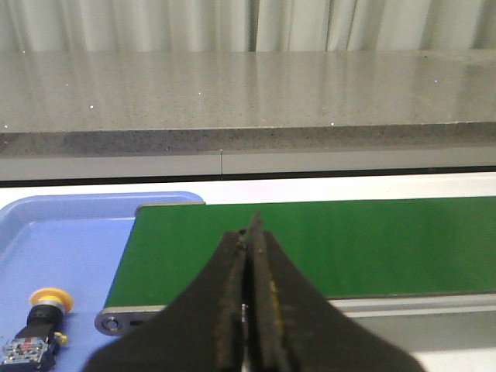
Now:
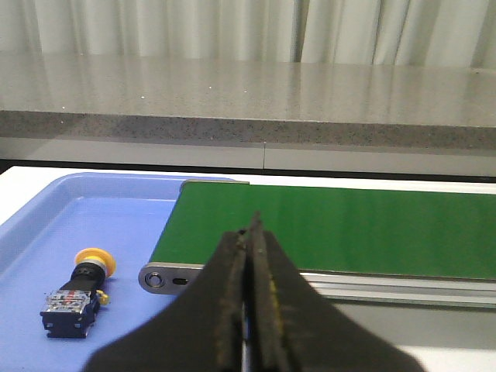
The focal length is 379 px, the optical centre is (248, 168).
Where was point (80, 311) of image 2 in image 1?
[39, 360]
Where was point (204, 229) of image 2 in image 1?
[160, 262]
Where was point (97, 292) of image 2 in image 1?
[55, 335]
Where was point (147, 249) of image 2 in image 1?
[106, 277]
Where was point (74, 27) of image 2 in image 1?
[12, 24]
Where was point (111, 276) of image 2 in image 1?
[69, 312]
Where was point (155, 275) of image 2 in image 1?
[111, 320]
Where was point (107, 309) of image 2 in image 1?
[67, 349]
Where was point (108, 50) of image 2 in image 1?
[52, 47]
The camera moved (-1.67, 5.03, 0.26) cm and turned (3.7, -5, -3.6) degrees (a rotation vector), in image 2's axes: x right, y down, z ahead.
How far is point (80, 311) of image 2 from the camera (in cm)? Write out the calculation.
Match in image 1: (39, 360)
Lens distortion: small
Without the rotation = (39, 360) rotated by (-3.7, 5, 3.6) degrees = (62, 370)
Parallax in y = 370 - 311 = 59 px
Pixels from centre = 370 - 168 = 202 px
Depth = (focal length × move down - pixels from centre × move ahead) / parallax = (379 × 5.03 - 202 × 0.26) / 59 = (1906.37 - 52.52) / 59 = 1853.85 / 59 = 31.4 cm
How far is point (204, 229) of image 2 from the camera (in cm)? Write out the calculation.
Match in image 1: (160, 262)
Lens distortion: small
Without the rotation = (160, 262) rotated by (-3.7, 5, 3.6) degrees = (187, 282)
Parallax in y = 282 - 229 = 53 px
Pixels from centre = 282 - 168 = 114 px
Depth = (focal length × move down - pixels from centre × move ahead) / parallax = (379 × 5.03 - 114 × 0.26) / 53 = (1906.37 - 29.64) / 53 = 1876.73 / 53 = 35.4 cm
